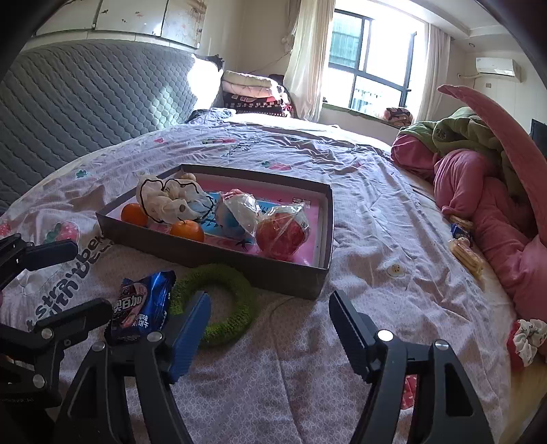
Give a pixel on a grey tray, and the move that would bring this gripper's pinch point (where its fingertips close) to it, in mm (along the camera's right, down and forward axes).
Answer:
(239, 260), offset (-29, -18, 50)

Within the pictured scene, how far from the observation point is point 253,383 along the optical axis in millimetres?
121

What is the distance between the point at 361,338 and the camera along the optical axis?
0.235ft

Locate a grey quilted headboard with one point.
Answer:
(85, 112)

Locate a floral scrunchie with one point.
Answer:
(525, 341)

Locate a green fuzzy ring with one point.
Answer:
(236,318)

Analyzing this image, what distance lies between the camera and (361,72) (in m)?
2.347

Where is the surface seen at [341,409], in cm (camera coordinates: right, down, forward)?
(4.8, 11.6, 10.2)

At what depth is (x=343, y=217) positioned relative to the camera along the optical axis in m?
0.319

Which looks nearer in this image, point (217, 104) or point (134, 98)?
point (134, 98)

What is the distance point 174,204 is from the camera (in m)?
0.228

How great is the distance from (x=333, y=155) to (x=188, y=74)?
1.208 m

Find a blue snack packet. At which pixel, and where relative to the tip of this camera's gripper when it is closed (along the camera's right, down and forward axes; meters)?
(142, 307), offset (-0.095, 0.013, -0.003)

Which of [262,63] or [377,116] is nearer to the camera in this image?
[262,63]

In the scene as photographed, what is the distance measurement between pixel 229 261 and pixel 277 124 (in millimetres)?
1065

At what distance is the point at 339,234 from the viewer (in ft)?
0.906

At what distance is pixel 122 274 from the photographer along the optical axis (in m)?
0.178

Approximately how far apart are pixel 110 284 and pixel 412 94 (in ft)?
12.370

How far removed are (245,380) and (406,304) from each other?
0.179 metres

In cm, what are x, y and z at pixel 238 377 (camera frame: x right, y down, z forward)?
(-2.3, 9.7, 12.3)

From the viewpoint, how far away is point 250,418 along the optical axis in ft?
0.324

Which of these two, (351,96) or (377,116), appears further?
(351,96)
